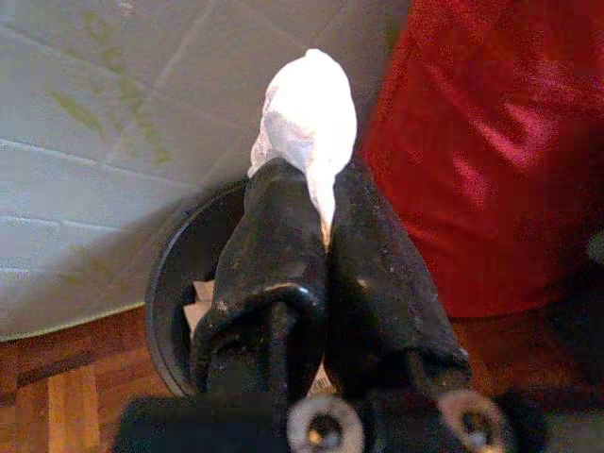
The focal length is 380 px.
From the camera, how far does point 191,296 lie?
465mm

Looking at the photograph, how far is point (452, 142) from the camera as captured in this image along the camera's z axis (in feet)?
1.018

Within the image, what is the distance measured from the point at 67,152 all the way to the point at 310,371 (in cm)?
36.2

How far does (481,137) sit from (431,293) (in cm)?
28.3

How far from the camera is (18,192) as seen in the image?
359mm

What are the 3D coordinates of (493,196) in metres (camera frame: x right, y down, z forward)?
(0.191, -0.027, 0.369)

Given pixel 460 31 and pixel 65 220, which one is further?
pixel 65 220

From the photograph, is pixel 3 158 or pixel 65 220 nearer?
pixel 3 158

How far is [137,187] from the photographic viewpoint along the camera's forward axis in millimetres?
405

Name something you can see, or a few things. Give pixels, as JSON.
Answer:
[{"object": "crumpled white tissue", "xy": [308, 118]}]

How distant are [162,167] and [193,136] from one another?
0.170ft

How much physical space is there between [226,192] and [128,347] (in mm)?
365

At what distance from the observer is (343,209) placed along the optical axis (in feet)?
0.208

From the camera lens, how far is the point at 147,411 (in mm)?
49

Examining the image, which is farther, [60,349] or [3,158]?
[60,349]

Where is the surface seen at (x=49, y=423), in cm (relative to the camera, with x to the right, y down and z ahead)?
(-38.1, 30.4, 57.7)

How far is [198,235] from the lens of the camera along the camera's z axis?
44.5 cm

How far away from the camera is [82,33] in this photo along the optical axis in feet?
0.865
